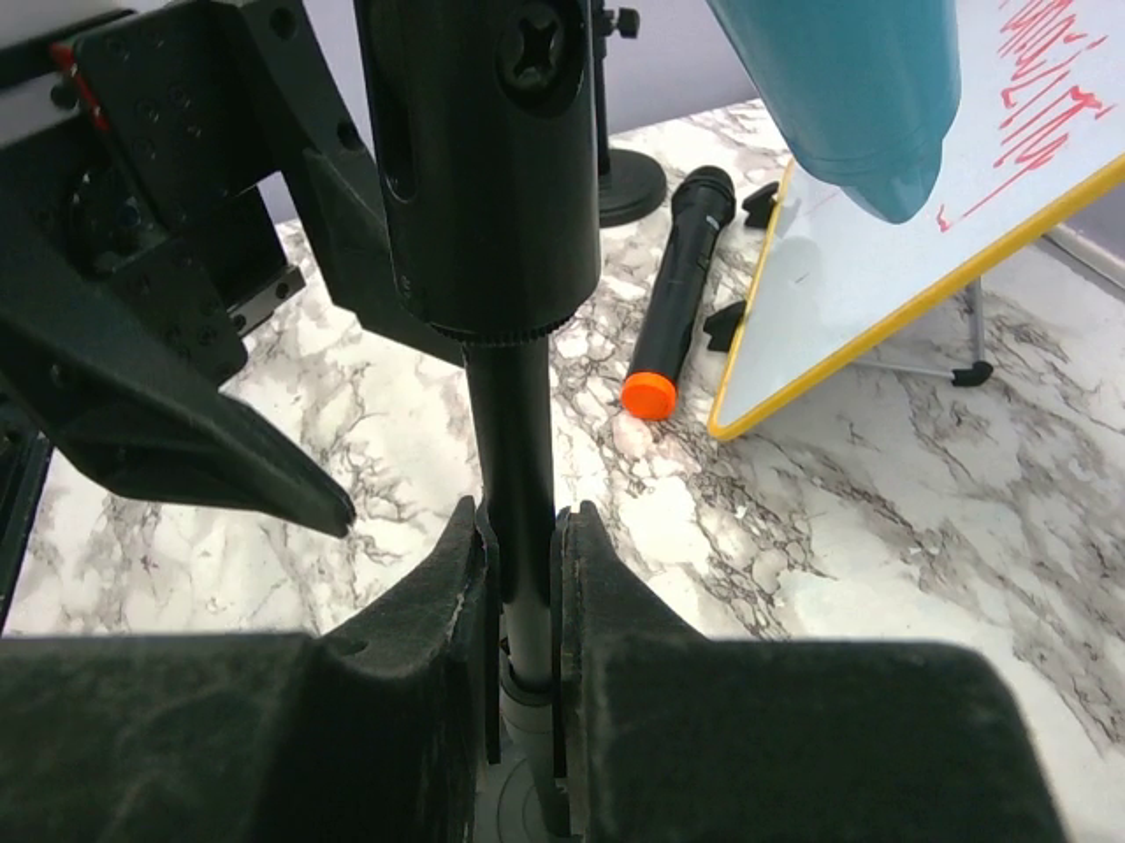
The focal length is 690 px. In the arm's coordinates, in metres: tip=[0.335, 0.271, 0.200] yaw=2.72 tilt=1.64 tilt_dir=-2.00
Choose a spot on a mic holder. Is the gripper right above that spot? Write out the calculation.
Mic holder: pixel (522, 441)
Going straight down, the gripper lands at: (594, 790)
Error right in the picture ≈ 0.004 m
Error up in the picture ≈ -0.021 m, after correcting for the viewing angle (in raw pixels, the point is above the landing spot)
Picture right, in the arm's axes = (cos(yaw), sin(yaw)) = (cos(2.72), sin(2.72)) = (-0.912, 0.409)
Picture up, in the arm's axes = (-sin(yaw), cos(yaw)) = (-0.409, -0.912)
Move = error right × picture right + error up × picture up = 0.004 × (-0.912, 0.409) + (-0.021) × (-0.409, -0.912) = (0.005, 0.021) m
Goal = tip + move = (0.335, 0.271) + (0.005, 0.021) = (0.340, 0.292) m
Distance to move = √(0.005² + 0.021²) = 0.022 m
Lined up (within 0.02 m)? 0.022 ≥ 0.02, so no
